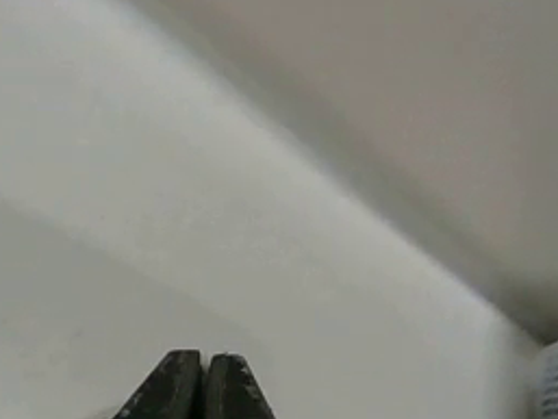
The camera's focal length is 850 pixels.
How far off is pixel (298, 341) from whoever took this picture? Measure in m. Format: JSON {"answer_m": 0.574}
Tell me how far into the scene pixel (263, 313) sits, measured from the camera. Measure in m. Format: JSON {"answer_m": 0.557}
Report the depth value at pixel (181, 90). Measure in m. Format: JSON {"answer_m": 0.556}
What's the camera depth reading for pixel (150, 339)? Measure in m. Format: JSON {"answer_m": 0.483}
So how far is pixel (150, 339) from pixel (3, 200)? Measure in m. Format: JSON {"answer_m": 0.116}
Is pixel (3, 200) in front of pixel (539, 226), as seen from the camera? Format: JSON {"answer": true}
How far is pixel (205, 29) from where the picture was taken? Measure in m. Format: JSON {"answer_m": 0.570}
